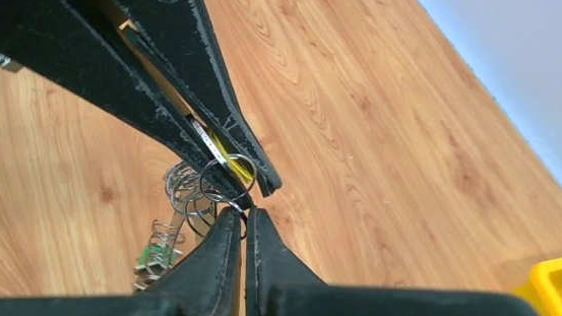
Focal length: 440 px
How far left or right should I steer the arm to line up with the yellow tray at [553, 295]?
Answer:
right by 302 millimetres
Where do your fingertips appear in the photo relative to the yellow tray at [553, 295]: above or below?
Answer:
above
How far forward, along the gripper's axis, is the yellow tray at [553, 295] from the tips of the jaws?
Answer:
around 88 millimetres
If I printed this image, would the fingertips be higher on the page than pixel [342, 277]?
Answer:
yes
